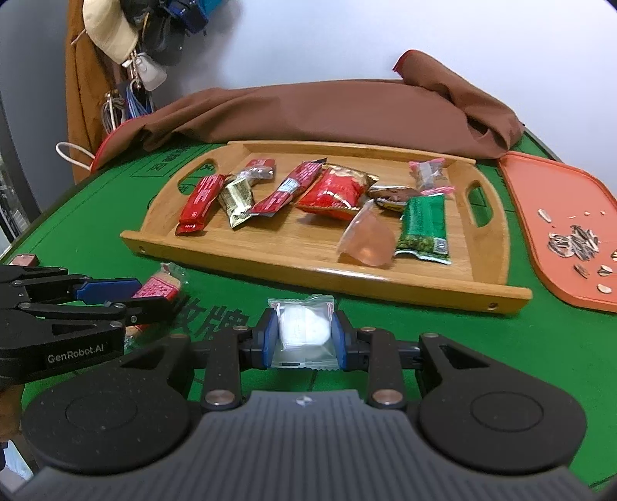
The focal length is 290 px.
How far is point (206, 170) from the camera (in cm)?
43.8
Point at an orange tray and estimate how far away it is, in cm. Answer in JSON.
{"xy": [521, 169], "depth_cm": 37.6}
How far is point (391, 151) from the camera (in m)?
0.379
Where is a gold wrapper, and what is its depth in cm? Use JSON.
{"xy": [236, 199], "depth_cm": 30.2}
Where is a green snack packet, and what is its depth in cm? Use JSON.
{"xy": [423, 235], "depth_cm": 22.7}
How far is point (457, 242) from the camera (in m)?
0.244
